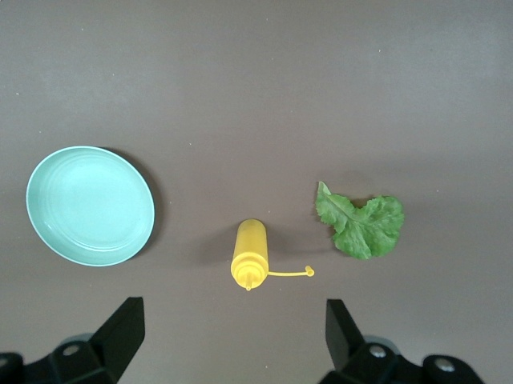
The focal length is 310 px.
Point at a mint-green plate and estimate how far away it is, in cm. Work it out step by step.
Pixel: (91, 210)
Edge pixels: (26, 206), (153, 206)
Apparent size = 153 - 26 = 127 px
True size ≈ 19.7 cm
Distance = focal length * true size / apparent size = 310 * 19.7 / 127 = 48.1 cm
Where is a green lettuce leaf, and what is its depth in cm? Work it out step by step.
Pixel: (365, 235)
Edge pixels: (319, 215), (398, 232)
Apparent size = sqrt((398 - 319)^2 + (232 - 215)^2) = 81 px
True size ≈ 14.0 cm
Distance = focal length * true size / apparent size = 310 * 14.0 / 81 = 53.6 cm
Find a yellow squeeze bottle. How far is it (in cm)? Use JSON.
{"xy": [250, 263], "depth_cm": 37.9}
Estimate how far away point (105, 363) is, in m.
0.11
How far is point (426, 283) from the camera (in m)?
0.55
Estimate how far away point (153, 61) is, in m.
0.45
